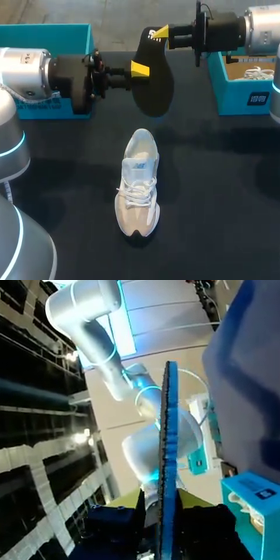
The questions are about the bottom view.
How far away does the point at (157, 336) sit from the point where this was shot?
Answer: 2.09 m.
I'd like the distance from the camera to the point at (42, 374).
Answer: 4.88 m.
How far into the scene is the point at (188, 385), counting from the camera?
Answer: 2.11 m.
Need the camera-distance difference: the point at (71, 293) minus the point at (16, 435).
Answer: -3.43 m.
